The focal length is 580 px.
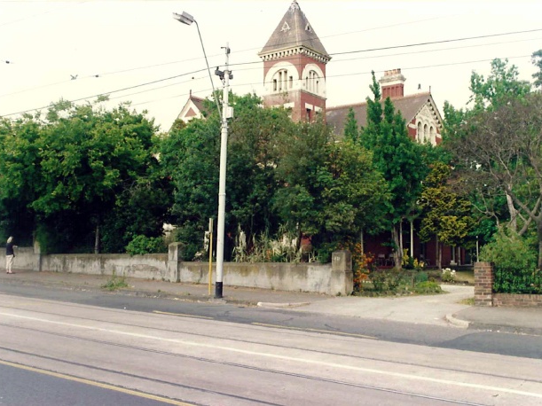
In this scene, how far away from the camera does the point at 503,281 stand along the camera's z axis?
1747 centimetres

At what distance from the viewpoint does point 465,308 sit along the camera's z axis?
17.3 meters

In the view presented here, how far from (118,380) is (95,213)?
22808 millimetres

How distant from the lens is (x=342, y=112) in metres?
50.4

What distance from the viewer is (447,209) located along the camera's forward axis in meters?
35.3

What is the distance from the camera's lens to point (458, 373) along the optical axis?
872 centimetres

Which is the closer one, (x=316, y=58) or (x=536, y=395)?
(x=536, y=395)

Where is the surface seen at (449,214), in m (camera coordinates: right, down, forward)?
(10.93, 0.73, 35.69)

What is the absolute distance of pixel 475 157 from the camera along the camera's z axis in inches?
932

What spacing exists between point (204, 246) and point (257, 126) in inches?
225

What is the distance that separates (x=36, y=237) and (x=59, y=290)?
9335mm

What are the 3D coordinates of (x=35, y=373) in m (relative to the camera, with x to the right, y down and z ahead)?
(-3.28, 2.38, 8.18)

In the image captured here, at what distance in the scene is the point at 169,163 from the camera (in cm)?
2727

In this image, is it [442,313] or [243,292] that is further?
[243,292]

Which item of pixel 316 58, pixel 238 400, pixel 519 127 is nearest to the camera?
pixel 238 400

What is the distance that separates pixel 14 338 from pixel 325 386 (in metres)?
6.41

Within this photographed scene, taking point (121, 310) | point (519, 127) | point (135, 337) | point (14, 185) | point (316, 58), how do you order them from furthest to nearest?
1. point (316, 58)
2. point (14, 185)
3. point (519, 127)
4. point (121, 310)
5. point (135, 337)

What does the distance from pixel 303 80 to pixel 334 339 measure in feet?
128

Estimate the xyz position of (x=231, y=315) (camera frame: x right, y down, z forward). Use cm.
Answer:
(-106, 306, 1592)

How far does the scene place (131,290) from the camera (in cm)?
2189

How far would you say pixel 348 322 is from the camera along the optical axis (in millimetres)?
15095

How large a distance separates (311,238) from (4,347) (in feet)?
44.5

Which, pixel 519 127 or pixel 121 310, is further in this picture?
pixel 519 127
